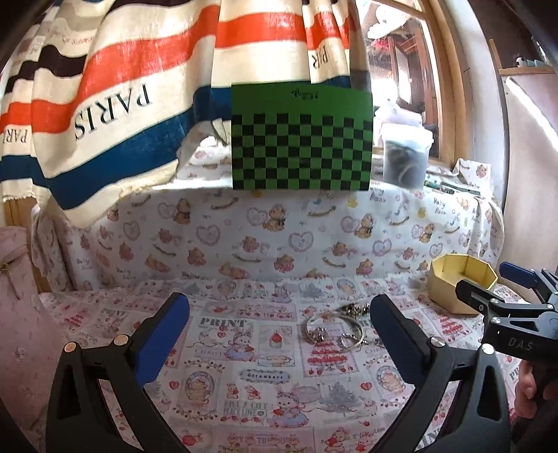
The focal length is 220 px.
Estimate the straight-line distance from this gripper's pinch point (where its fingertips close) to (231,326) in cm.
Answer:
12.5

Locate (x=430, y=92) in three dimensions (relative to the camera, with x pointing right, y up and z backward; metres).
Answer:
(0.651, 0.597, -0.589)

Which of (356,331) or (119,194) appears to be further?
(119,194)

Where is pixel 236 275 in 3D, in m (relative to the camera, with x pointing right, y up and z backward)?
(-0.063, -0.065, -0.318)

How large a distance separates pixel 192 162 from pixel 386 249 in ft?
1.202

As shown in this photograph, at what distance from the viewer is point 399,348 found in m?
0.069

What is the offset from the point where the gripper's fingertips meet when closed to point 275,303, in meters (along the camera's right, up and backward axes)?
(-0.003, -0.056, -0.134)

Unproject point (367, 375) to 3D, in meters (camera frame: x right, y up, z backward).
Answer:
(0.084, -0.135, -0.156)

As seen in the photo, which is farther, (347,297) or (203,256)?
(203,256)

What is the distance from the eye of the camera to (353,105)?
0.213 metres

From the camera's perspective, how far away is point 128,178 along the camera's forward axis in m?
0.247

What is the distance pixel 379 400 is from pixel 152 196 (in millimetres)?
363

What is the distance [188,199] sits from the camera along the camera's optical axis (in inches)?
10.81

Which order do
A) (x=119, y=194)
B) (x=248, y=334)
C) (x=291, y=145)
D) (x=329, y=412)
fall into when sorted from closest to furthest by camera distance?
(x=329, y=412) < (x=248, y=334) < (x=291, y=145) < (x=119, y=194)

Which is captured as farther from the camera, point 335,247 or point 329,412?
point 335,247

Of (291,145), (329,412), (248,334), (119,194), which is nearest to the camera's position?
(329,412)

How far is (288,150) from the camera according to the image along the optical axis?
0.235 meters

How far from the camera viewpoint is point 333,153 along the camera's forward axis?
238 mm

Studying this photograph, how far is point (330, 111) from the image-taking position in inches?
8.51

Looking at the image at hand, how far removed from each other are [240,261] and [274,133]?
0.184 m

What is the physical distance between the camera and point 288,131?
22.6cm

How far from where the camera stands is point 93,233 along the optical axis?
28.3 centimetres

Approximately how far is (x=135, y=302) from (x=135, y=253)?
0.084 m

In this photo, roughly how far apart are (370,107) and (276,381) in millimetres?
314

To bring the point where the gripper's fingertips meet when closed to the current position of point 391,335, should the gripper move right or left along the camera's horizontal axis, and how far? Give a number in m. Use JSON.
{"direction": "right", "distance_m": 0.051}

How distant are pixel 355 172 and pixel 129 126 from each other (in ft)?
0.987

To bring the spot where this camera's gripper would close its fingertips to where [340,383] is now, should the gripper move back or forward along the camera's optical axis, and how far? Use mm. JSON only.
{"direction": "forward", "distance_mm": 22}
